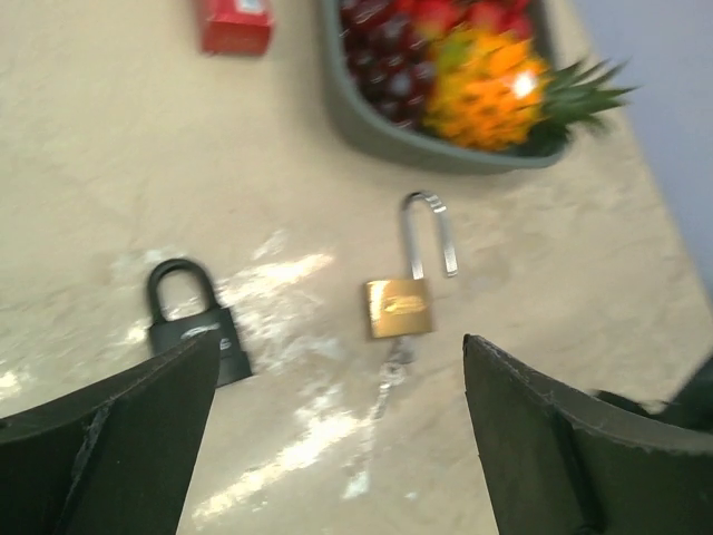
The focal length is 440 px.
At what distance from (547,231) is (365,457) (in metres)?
0.306

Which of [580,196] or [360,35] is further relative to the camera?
[580,196]

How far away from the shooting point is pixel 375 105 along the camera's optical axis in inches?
13.58

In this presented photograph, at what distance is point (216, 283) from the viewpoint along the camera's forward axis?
0.300 m

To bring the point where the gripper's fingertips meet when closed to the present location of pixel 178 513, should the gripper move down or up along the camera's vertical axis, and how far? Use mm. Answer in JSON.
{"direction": "down", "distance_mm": 41}

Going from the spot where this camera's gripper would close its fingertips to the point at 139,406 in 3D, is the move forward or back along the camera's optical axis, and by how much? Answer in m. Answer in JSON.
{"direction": "back", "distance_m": 0.054}

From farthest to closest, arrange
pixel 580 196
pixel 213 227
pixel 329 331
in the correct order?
1. pixel 580 196
2. pixel 329 331
3. pixel 213 227

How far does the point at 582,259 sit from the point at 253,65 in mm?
392

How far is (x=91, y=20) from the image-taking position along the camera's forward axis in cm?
30.0

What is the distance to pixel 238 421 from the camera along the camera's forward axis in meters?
0.287

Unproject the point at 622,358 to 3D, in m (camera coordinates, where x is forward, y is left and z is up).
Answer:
(0.479, -0.288, -0.097)

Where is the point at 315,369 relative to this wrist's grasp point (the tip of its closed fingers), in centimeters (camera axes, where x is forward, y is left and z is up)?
(17.1, 2.7, -4.8)

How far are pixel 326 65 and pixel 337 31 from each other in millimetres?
27

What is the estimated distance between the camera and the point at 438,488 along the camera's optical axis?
13.51 inches

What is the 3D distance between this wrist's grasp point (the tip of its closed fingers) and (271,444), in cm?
18.1

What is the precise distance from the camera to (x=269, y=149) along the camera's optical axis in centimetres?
34.0

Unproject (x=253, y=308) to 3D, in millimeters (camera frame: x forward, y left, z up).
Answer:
(308, 78, -26)

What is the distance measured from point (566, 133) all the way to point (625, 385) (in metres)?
0.281

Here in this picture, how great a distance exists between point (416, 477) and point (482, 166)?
0.264 metres

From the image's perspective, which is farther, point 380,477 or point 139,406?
point 380,477

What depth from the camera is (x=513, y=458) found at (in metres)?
0.100

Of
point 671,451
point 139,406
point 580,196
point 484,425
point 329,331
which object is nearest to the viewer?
point 671,451

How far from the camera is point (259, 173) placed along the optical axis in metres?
0.332

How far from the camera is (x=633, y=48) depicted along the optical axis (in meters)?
0.594

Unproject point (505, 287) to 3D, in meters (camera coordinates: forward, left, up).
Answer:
(0.422, -0.138, -0.016)

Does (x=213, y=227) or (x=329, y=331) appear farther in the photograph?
(x=329, y=331)

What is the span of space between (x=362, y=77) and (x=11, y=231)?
0.851 ft
